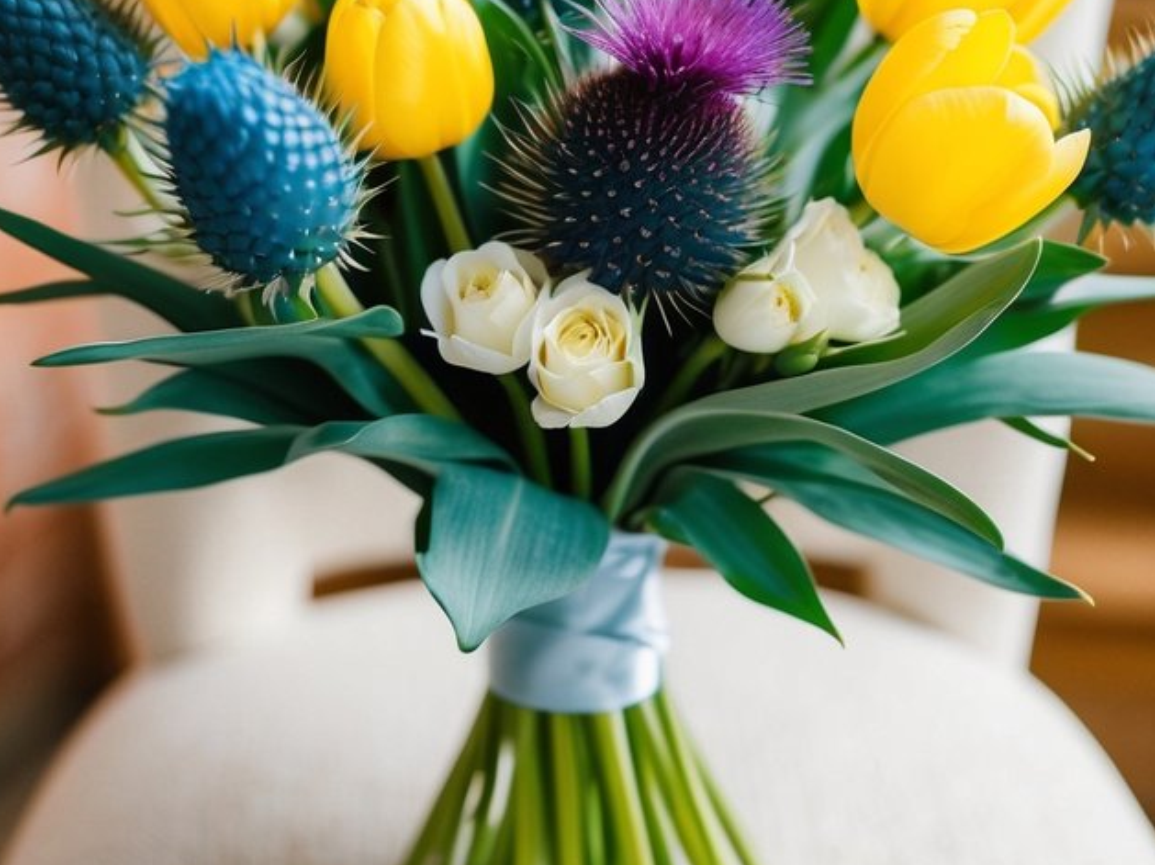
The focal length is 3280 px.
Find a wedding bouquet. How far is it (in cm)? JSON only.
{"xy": [603, 230], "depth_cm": 87.6}
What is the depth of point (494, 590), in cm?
87.7
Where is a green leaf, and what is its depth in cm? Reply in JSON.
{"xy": [1045, 395], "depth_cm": 97.3}
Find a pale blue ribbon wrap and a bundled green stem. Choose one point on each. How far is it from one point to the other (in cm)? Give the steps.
Pale blue ribbon wrap: at (590, 636), depth ≈ 98.9 cm
Bundled green stem: at (581, 834), depth ≈ 99.9 cm
Offset across the image ≈ 6.3 cm
Depth offset = 99.9 - 98.9 = 1.0 cm
Straight-line distance = √(offset across the image² + depth offset²) = √(6.3² + 1.0²) = 6.4 cm
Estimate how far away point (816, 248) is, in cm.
89.3
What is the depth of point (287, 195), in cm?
83.1
